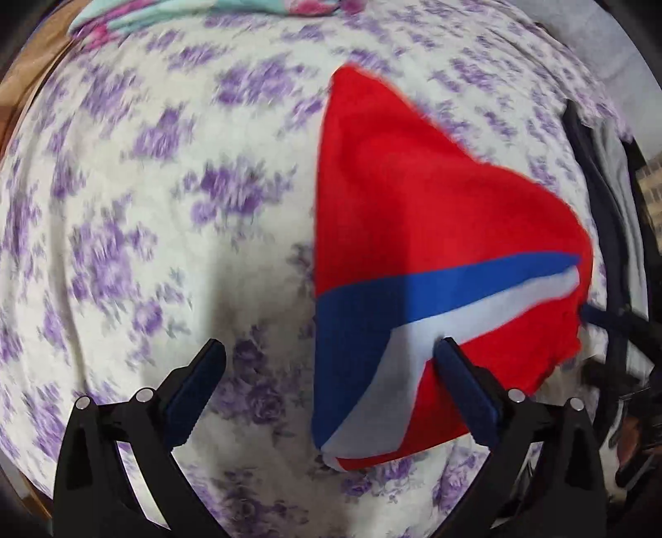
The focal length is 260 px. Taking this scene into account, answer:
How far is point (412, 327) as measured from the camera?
0.11 meters

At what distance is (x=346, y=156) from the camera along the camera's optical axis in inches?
5.24

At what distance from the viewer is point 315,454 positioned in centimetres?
10.6

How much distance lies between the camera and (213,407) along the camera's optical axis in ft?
0.34

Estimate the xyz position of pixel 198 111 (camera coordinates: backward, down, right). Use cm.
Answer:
(-13.1, -11.1, -8.9)

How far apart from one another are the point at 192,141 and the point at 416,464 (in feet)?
0.78

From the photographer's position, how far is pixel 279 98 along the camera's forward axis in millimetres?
140

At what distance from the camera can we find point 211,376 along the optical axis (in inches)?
3.54

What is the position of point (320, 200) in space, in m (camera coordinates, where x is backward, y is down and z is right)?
(-0.130, -0.039, -0.004)

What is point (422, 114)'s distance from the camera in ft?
0.54

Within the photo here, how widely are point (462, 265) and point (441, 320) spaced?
0.03 metres

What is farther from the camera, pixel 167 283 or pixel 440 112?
pixel 440 112

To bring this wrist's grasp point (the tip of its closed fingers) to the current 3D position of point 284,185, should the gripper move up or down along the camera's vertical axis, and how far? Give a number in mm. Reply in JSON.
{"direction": "up", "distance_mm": 83}

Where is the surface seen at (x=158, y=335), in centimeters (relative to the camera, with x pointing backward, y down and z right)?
(-10.6, 3.1, -8.7)

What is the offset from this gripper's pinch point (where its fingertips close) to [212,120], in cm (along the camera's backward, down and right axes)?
(-0.1, -13.4, -7.6)

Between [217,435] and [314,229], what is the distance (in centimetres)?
11.8

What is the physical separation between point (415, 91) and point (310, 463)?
0.28 m

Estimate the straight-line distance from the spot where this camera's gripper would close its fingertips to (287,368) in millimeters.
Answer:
27

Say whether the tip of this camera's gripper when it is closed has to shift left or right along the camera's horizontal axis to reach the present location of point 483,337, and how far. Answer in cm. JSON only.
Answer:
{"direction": "right", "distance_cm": 8.5}

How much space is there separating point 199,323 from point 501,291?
161 millimetres

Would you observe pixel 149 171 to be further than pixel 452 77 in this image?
No

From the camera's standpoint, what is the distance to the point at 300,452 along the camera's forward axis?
105 mm

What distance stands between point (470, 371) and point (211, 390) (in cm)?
10.2

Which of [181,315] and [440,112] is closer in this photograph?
[181,315]

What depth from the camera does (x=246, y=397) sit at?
109mm
